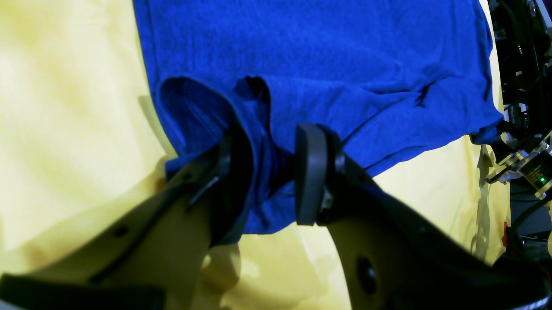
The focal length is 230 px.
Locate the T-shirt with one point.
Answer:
(328, 56)

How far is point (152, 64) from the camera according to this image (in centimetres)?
12.0

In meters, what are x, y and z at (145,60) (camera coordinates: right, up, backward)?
(-0.068, 0.049, -0.118)

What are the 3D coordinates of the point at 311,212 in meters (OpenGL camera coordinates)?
(0.012, -0.022, -0.096)

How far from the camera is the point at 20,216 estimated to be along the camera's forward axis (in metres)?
0.09

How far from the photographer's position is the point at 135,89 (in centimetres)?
11.4

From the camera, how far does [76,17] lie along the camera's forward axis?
0.338ft

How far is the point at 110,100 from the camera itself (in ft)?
0.36

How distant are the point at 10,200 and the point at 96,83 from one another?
0.187 feet

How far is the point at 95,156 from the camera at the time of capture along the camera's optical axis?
4.08 inches

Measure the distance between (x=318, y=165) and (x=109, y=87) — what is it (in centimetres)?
10.3

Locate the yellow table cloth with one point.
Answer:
[65,128]

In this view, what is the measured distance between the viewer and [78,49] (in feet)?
0.34

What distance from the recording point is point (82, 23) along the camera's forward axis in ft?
0.34
